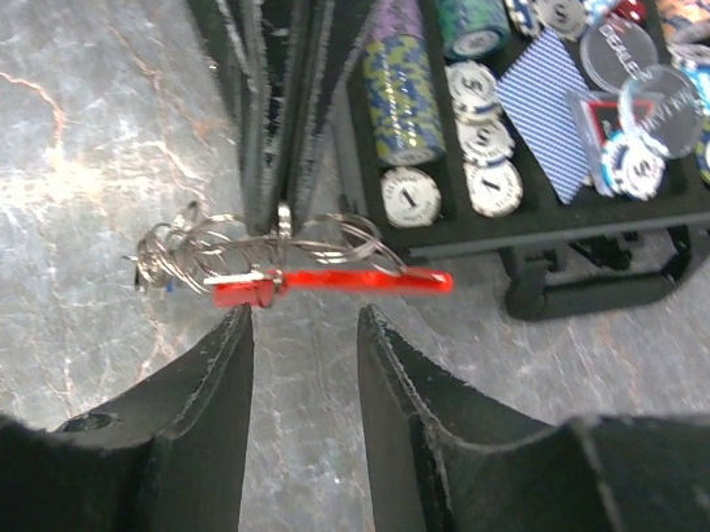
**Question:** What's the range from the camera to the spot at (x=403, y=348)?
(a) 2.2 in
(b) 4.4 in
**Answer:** (b)

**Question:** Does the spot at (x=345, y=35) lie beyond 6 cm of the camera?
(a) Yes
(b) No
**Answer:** (a)

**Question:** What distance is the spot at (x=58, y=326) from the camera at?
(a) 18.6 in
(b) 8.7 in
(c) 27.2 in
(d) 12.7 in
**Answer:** (d)

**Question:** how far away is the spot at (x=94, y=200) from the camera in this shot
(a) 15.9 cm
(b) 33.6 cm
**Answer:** (b)

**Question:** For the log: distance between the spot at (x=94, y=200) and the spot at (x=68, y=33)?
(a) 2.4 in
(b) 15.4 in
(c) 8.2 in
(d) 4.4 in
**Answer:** (d)

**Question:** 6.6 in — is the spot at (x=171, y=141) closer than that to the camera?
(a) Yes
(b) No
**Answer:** (b)

